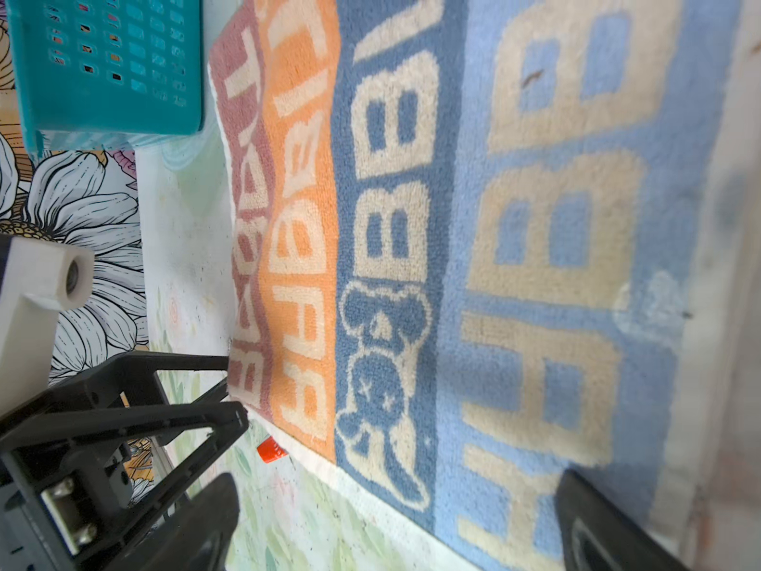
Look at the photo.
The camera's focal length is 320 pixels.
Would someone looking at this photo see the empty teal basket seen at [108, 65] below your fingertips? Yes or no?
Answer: No.
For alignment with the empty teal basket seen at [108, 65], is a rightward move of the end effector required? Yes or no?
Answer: No.
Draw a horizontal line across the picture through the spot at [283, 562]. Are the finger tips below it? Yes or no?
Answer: No.
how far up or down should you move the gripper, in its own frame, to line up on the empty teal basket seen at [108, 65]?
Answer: Up: 0.124m.
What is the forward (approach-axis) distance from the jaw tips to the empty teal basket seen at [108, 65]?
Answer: Approx. 0.201m.
